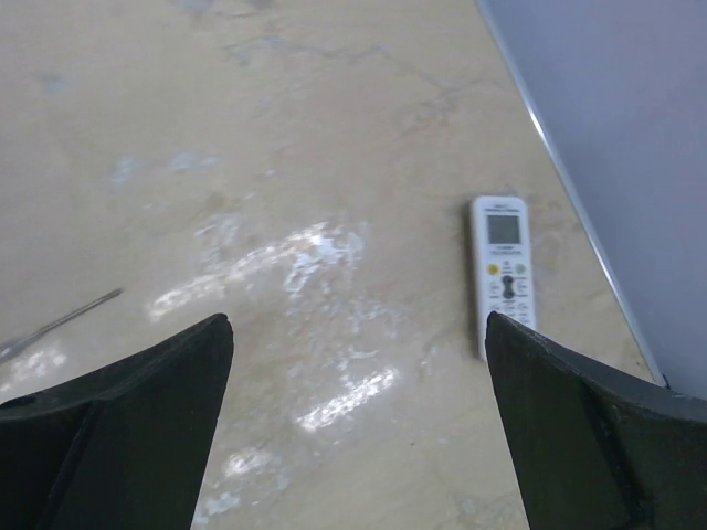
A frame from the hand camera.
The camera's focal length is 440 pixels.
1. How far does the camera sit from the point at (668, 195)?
0.348 metres
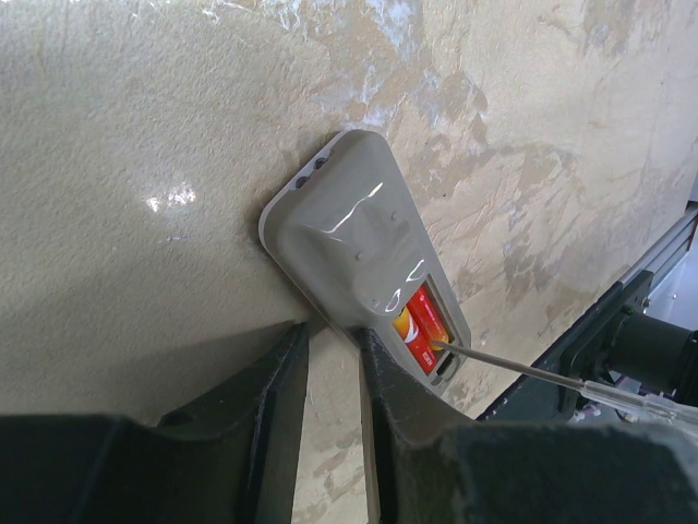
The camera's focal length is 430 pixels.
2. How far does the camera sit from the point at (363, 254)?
0.131 metres
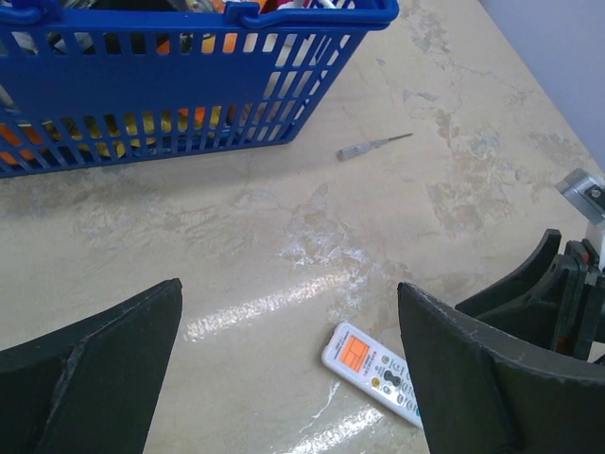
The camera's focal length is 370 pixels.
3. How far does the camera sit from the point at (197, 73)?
0.296 metres
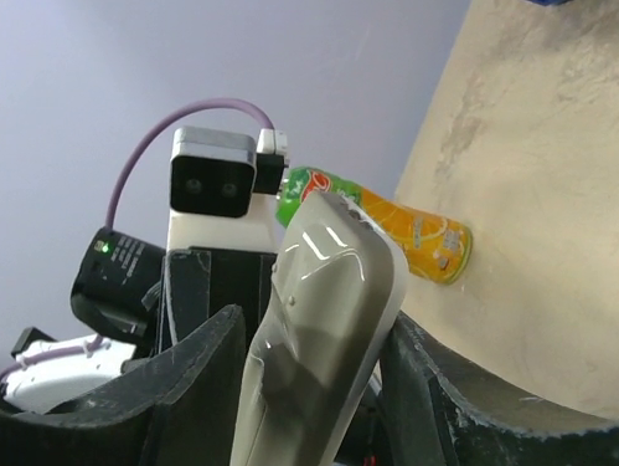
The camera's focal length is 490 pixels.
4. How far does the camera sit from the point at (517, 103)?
0.479 metres
